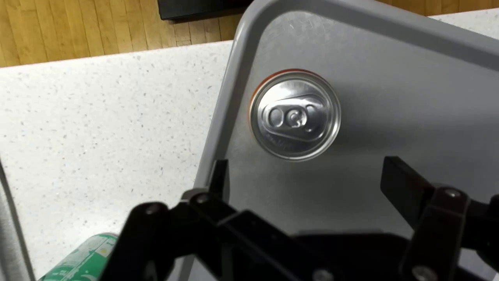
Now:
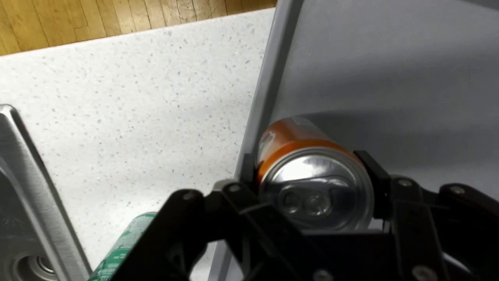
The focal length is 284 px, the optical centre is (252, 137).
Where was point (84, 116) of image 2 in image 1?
[51, 131]
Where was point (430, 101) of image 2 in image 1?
[382, 133]
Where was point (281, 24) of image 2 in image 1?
[238, 53]
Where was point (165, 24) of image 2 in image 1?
hidden
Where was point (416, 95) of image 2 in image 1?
[368, 126]
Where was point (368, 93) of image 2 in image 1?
hidden
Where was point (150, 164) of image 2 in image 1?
[110, 182]
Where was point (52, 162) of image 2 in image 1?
[14, 175]
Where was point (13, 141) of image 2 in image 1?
out of view
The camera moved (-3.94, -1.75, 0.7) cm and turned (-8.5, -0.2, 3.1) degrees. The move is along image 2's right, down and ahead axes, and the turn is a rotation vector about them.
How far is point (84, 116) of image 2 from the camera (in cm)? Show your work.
In image 1: (51, 131)
Lens distortion: small
Corrected for the turn = (51, 131) rotated by (8.5, 0.2, -3.1) degrees = (49, 100)
Disparity in x = 49 − 84 = -35 px
Pixels from centre = 49 − 252 = -203 px
Depth = (focal length × move right − pixels from centre × move ahead) ÷ disparity = (284 × (-3.94) − (-203) × 0.7) ÷ (-35) = (-1118.96 − (-142.1)) ÷ (-35) = -976.86 ÷ (-35) = 27.9 cm
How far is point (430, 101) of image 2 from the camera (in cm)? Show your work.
In image 1: (382, 133)
Lens distortion: small
Corrected for the turn = (382, 133) rotated by (8.5, 0.2, -3.1) degrees = (384, 83)
Disparity in x = 384 − 430 = -46 px
Pixels from centre = 384 − 252 = 132 px
Depth = (focal length × move right − pixels from centre × move ahead) ÷ disparity = (284 × (-3.94) − 132 × 0.7) ÷ (-46) = (-1118.96 − 92.4) ÷ (-46) = -1211.36 ÷ (-46) = 26.3 cm
